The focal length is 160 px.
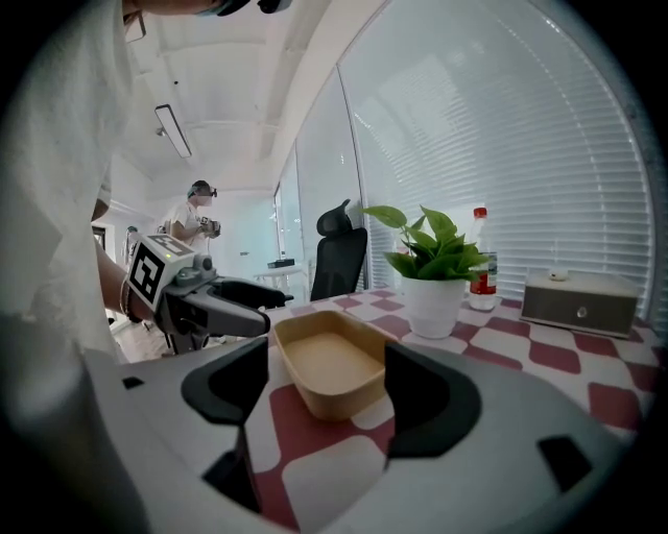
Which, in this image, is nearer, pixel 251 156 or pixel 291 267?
pixel 291 267

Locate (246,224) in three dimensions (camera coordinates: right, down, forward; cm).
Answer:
(-172.4, -91.0, 314.9)

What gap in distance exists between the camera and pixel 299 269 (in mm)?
1510

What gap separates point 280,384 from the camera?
0.534 ft

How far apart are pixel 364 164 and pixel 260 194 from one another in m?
3.19

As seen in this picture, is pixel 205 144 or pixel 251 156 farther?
pixel 251 156

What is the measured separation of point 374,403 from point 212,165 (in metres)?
4.36

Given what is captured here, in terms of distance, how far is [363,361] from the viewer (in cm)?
19.2

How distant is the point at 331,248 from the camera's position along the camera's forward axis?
0.96 meters

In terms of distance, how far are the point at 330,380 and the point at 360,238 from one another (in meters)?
0.64

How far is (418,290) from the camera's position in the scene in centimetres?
20.9

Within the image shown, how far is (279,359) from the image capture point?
0.707 feet

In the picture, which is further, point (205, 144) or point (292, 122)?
point (205, 144)

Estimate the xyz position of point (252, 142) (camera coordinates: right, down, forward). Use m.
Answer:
(-1.493, -2.500, 2.509)

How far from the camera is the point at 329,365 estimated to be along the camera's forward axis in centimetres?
19.2

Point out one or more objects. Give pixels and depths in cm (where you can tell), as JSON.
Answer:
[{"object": "small grey box", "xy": [577, 301]}, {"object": "container", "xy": [330, 365], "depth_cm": 19.2}]

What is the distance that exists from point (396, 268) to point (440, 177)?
18.61 inches

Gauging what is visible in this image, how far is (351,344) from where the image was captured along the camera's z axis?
0.23m
